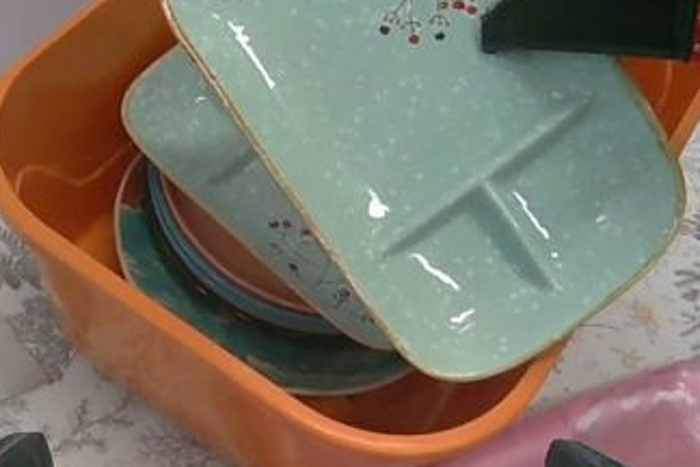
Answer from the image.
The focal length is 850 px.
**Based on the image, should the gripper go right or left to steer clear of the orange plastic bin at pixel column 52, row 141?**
Right

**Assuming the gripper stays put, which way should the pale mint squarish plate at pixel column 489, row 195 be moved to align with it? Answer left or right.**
Left

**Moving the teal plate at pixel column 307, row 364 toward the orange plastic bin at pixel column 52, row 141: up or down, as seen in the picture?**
Up

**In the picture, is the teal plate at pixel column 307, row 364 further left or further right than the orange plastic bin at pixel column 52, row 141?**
Right

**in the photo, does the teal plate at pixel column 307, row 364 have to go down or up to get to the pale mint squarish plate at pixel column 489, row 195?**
Up

